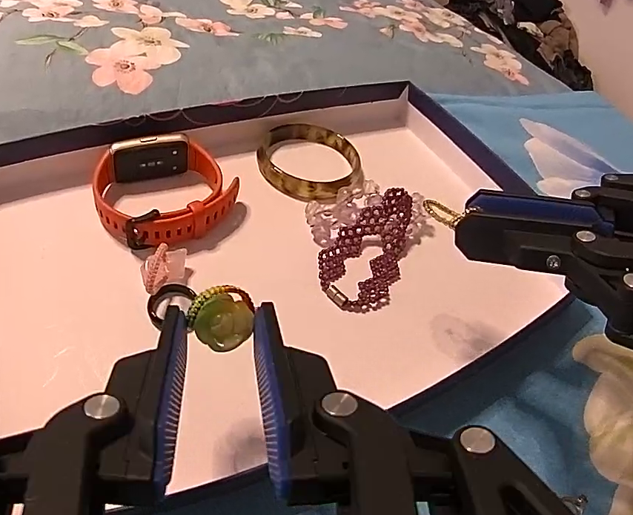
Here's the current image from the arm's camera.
Operator: Depth of the spot at pixel <3, 327> from the viewer?
Robot: about 0.158 m
Operator: What's the depth of the spot at pixel <83, 186> in this frame?
Robot: about 0.219 m
Operator: How far away from the viewer does the spot at pixel <115, 303> sit?
Robot: about 0.180 m
Operator: Find the real distance, not the image one, between the spot at pixel <588, 17> and the spot at pixel <83, 186>.
Robot: about 1.797 m
Operator: From where the camera is, is the spot at pixel <64, 445> the more distant one compared to the spot at pixel <365, 132>? True or false?
Robot: false
Operator: Looking at this photo, what's the depth of the spot at pixel <264, 358>?
Robot: about 0.101 m
